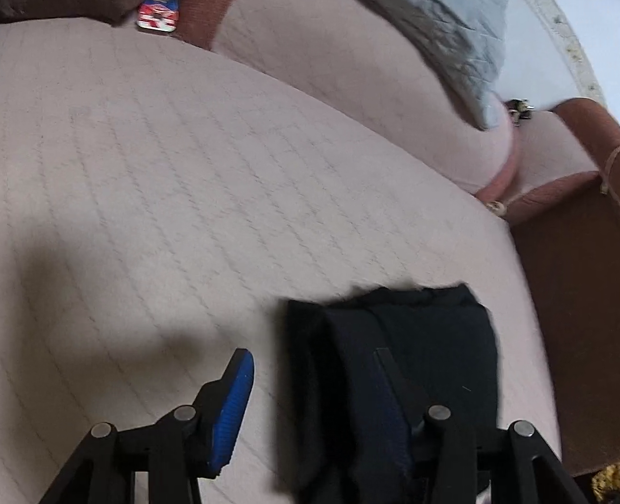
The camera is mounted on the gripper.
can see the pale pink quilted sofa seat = yes
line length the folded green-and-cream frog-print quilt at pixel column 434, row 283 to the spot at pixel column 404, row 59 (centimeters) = can't see any folded green-and-cream frog-print quilt
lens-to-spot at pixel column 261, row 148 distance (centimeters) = 26.8
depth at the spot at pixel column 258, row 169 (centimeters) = 25.1
